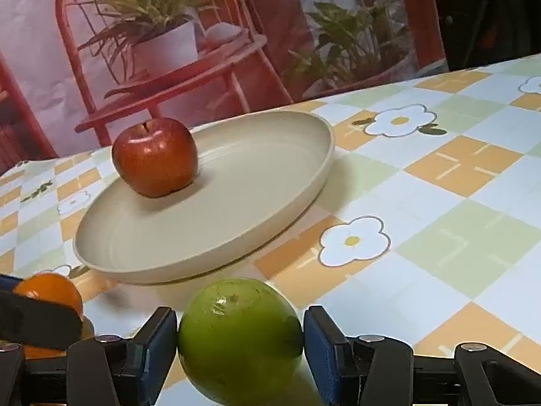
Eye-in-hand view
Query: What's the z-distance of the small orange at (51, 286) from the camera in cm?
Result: Around 20.5 centimeters.
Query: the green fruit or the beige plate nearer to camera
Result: The green fruit.
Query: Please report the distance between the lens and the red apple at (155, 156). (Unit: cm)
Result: Around 34.3 centimeters.
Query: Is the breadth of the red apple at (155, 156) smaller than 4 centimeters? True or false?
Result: False.
